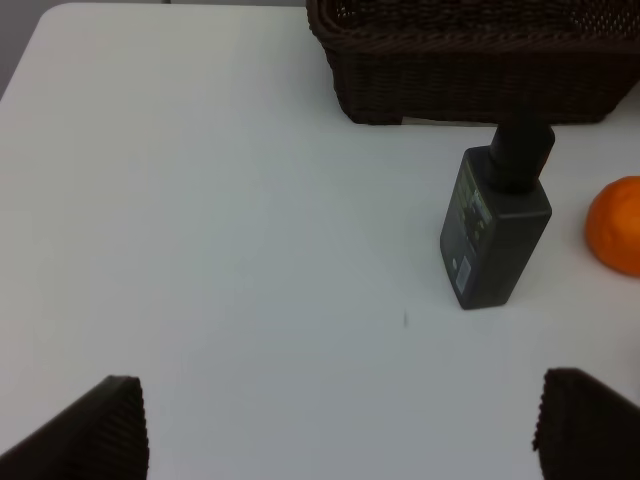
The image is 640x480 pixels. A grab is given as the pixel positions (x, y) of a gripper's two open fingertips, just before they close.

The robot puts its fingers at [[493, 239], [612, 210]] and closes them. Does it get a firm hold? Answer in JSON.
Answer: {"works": false, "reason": "misses"}

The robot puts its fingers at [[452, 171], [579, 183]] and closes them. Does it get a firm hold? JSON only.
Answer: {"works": true}

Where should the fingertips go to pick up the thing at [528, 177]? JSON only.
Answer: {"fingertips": [[453, 143], [569, 202]]}

